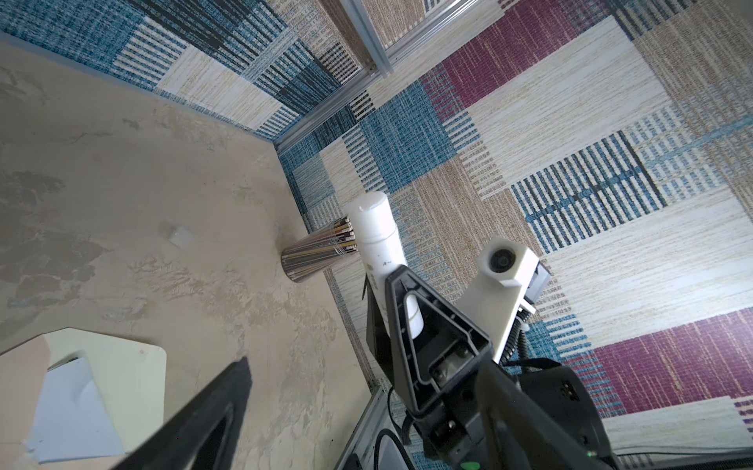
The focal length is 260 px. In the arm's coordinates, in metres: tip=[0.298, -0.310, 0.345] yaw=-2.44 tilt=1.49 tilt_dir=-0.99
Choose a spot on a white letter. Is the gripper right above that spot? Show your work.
White letter: at (73, 415)
Where the gripper would land: below the picture
Offset right in the picture ≈ -0.003 m
Offset up in the picture ≈ 0.063 m
Picture right, in the arm's axes = (cos(yaw), sin(yaw)) = (cos(-2.44), sin(-2.44)) = (-0.764, -0.645)
Picture up, in the arm's axes = (-sin(yaw), cos(yaw)) = (0.645, -0.764)
Move = offset right × picture right + offset up × picture up = -0.003 × (-0.764, -0.645) + 0.063 × (0.645, -0.764) = (0.043, -0.046) m
Target = tip + move = (0.298, -0.310) + (0.043, -0.046) = (0.341, -0.356) m
Distance to move = √(0.043² + (-0.046)²) = 0.063 m
Lined up (within 0.02 m)? 0.063 ≥ 0.02, so no
